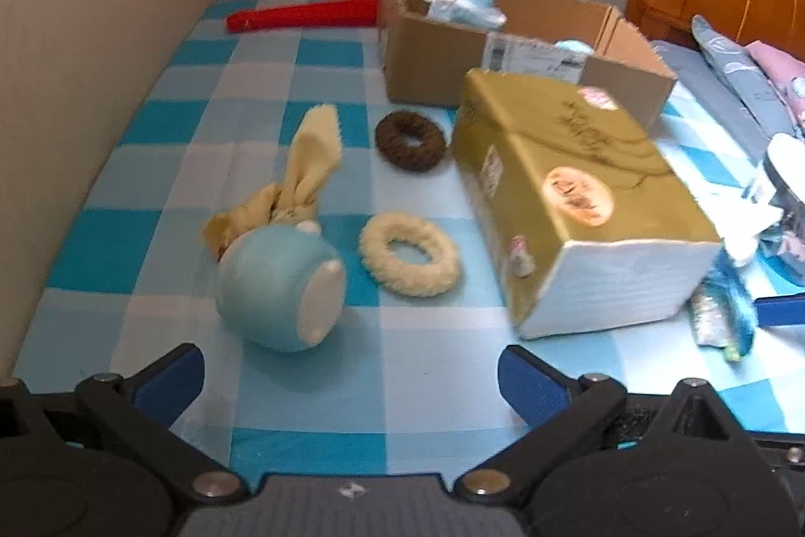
<question>Should the camera pan right to bring the cardboard box at (x=597, y=239) to the centre of the shot?</question>
<answer>yes</answer>
<question>If a hook dragged the cardboard box at (x=597, y=239) horizontally until it reached the nearer side edge of the picture, would it move left or right?</question>
<answer>right</answer>
